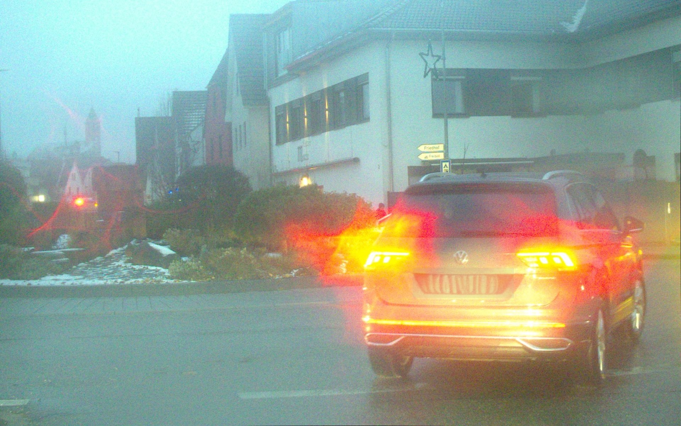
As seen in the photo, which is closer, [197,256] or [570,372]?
[570,372]

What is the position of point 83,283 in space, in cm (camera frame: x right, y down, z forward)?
(-362, 106, 1726)

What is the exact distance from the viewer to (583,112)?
44.2 metres

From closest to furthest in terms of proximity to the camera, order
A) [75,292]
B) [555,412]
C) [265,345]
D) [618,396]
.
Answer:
[555,412], [618,396], [265,345], [75,292]

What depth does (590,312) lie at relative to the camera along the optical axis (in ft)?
27.7

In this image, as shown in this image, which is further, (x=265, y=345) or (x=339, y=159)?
(x=339, y=159)

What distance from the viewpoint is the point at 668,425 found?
8.07m

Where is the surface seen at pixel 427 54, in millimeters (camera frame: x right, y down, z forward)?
(3118, -5339, 42480)

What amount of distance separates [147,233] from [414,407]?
14.9 metres

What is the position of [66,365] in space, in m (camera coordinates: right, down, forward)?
(-2.37, 1.35, 10.57)

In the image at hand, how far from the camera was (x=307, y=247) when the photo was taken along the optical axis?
66.7ft

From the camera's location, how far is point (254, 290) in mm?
17254

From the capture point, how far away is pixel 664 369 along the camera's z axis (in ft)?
33.7

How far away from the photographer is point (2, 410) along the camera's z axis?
27.5 ft

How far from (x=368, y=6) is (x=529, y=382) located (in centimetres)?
4461

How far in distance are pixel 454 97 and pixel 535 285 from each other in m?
34.9

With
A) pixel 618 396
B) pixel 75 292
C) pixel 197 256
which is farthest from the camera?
pixel 197 256

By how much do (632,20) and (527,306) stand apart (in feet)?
111

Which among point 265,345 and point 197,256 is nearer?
point 265,345

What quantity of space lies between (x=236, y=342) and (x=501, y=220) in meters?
4.40

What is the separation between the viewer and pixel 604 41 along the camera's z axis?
43.3 metres

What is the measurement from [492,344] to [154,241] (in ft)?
49.2

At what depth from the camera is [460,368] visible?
8.48m
